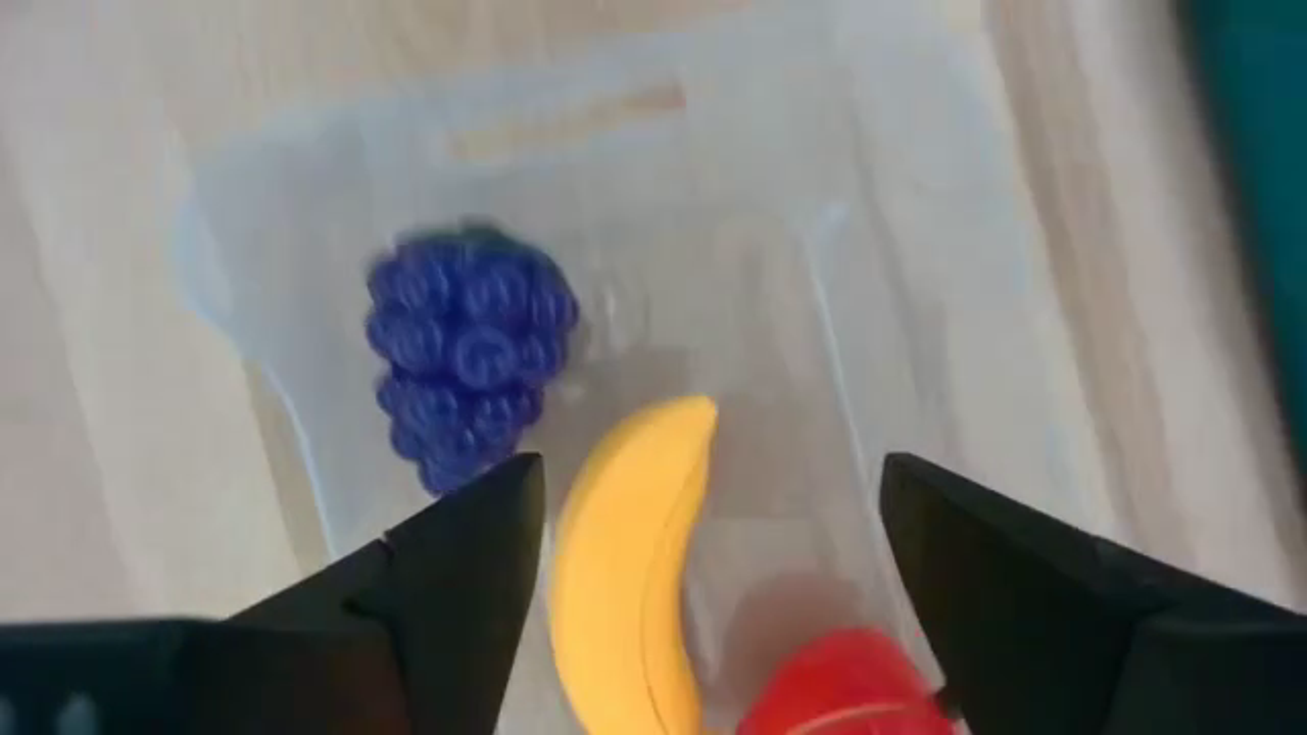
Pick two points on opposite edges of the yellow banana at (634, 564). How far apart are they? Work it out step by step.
Physical size: about 3.1 cm
Opposite edges: (554, 560), (682, 567)
Size in the image = sqrt((682 - 554)^2 + (567 - 560)^2) = 128 px
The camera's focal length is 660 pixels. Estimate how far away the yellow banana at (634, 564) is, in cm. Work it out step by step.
Distance = focal length * physical size / size in the image = 660 * 3.1 / 128 = 16.0 cm
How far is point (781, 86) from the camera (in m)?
0.192
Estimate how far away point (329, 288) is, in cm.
18.7
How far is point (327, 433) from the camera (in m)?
0.186
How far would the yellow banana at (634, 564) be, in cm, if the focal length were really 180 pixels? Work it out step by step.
Distance = focal length * physical size / size in the image = 180 * 3.1 / 128 = 4.4 cm
